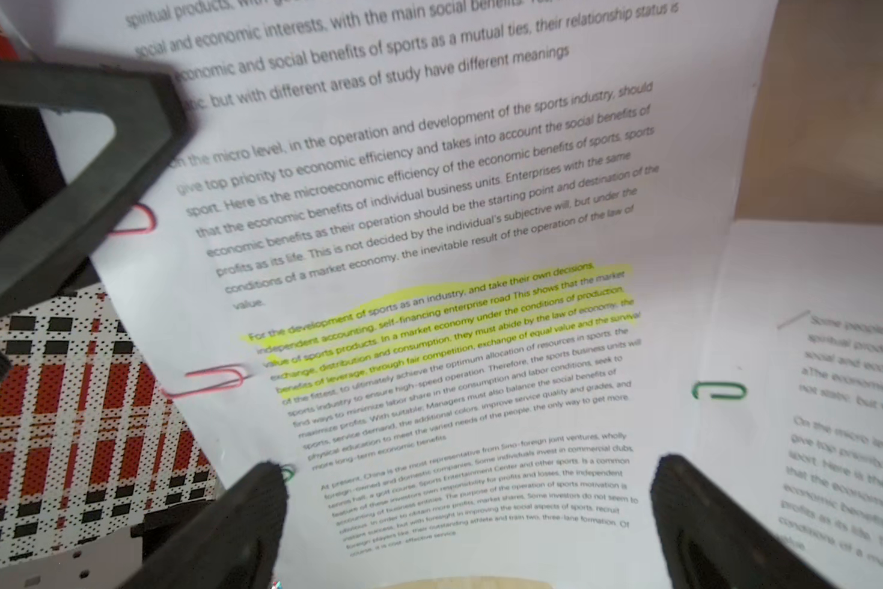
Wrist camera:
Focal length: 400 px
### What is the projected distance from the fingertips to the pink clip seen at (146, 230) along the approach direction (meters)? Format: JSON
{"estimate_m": 0.047}

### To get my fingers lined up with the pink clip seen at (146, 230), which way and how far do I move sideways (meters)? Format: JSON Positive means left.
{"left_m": 0.095}

